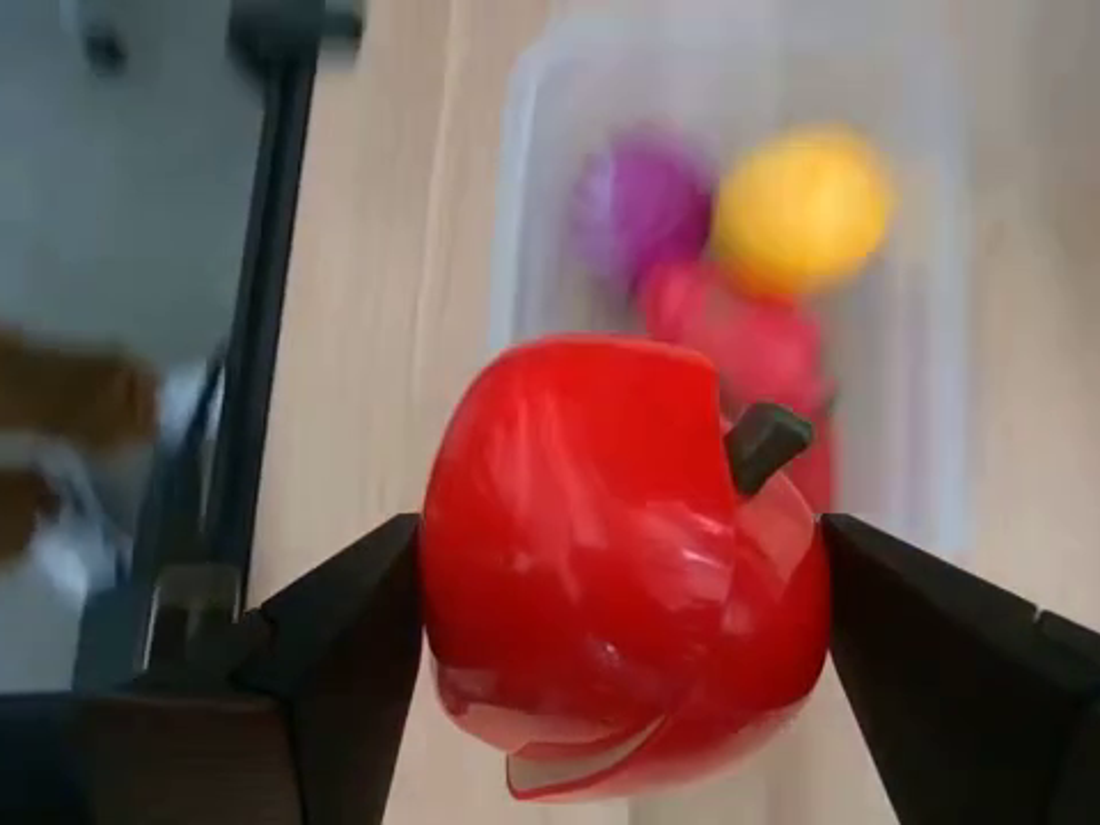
[INFO] the toy at [805, 198] width estimate: 51 mm.
